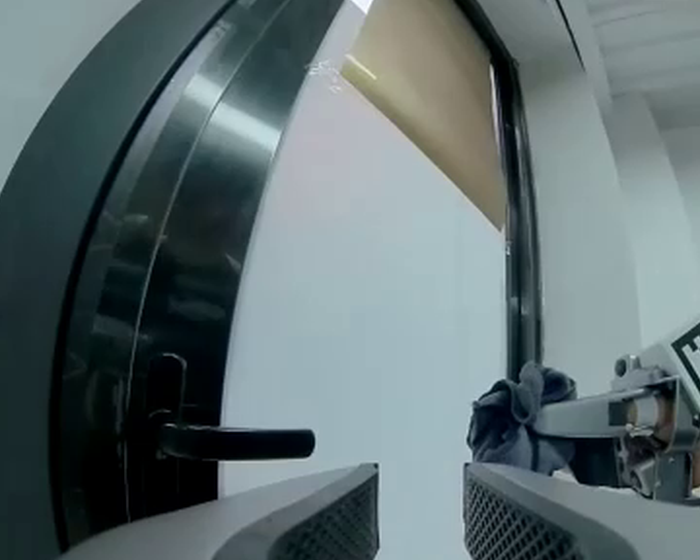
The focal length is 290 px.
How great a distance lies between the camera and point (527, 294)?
0.756 metres

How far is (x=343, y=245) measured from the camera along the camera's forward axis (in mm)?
374

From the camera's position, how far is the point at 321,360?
325 millimetres

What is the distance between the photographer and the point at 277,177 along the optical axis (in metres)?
0.325

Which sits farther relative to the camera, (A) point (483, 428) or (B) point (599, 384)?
(B) point (599, 384)

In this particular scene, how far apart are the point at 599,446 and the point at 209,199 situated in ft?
1.319

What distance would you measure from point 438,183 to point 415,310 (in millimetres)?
266

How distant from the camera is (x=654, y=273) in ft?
2.729

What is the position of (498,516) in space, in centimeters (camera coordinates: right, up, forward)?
(4.6, -7.7, 6.9)

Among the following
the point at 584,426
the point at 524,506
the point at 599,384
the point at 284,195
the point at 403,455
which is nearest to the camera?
the point at 524,506

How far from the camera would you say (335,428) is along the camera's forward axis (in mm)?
317

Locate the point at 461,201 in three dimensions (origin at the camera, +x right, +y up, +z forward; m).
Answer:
(0.234, 0.177, 0.605)

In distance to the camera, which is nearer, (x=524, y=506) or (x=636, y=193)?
(x=524, y=506)

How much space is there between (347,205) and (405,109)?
0.249m

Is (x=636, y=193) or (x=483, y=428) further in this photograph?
(x=636, y=193)

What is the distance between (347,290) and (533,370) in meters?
0.235

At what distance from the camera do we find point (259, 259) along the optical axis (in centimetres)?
29.8

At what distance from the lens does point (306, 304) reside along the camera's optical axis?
32.5cm

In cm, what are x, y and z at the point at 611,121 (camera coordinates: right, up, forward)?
(130.7, 92.3, 112.0)

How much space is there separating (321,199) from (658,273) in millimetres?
1367

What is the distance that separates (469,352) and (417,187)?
1.102ft

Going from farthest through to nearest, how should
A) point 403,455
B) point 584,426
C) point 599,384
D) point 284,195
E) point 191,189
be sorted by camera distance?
point 599,384
point 403,455
point 284,195
point 191,189
point 584,426

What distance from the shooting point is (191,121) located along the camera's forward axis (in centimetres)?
22.5
